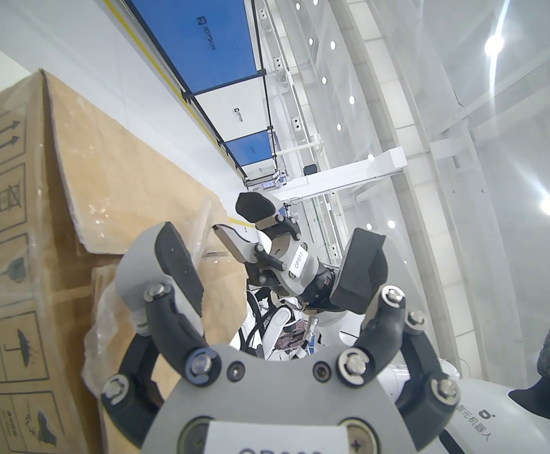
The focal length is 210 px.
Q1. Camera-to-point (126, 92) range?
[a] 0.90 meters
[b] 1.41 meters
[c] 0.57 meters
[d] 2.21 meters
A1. b

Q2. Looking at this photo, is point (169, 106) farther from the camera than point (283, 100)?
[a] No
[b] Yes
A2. a

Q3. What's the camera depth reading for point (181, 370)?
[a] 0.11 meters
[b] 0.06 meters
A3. b

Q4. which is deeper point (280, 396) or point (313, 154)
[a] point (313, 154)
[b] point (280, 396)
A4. a

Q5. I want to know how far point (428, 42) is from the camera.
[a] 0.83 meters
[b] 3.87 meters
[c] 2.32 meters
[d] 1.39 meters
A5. b

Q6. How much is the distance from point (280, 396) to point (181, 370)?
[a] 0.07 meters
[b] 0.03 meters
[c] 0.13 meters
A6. b

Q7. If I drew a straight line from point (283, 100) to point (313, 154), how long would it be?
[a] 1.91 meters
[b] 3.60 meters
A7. a

